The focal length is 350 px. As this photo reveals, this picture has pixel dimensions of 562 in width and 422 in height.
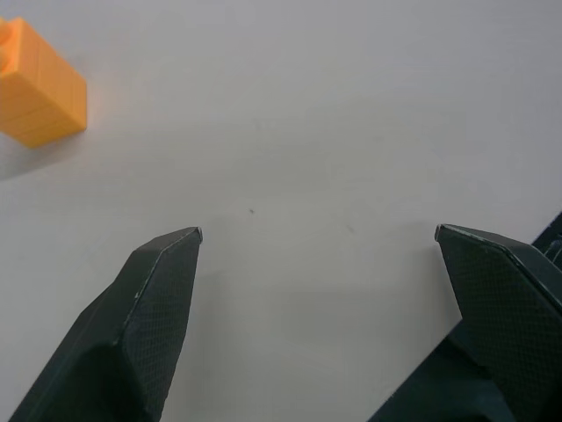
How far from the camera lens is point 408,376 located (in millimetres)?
92

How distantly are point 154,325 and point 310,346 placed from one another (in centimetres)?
4.8

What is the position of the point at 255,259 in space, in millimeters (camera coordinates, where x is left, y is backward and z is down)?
(8, -110, 15)

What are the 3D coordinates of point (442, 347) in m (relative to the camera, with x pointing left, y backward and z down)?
(-0.044, -0.094, 0.037)

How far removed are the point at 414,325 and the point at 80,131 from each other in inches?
6.17

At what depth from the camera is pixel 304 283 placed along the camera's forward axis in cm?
10.5

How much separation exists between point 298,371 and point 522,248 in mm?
63

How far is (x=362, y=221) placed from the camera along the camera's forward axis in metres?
0.111

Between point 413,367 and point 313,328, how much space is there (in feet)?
0.094

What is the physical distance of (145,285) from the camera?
0.064 metres

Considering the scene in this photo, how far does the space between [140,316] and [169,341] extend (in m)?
0.014

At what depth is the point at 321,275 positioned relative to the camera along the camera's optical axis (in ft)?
0.346

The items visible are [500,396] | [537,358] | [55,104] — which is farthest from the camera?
[55,104]

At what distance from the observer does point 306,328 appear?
0.327 ft

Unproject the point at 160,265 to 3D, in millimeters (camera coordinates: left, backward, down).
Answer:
(25, -71, 11)

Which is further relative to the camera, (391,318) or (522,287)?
(391,318)

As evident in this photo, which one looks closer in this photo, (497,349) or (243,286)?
(497,349)

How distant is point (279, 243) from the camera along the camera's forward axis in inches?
4.40

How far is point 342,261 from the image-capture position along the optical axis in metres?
0.106

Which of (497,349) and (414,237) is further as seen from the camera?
(414,237)

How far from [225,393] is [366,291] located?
1.91 inches

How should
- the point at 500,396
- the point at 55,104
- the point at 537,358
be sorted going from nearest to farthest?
1. the point at 537,358
2. the point at 500,396
3. the point at 55,104

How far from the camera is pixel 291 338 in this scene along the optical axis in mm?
99
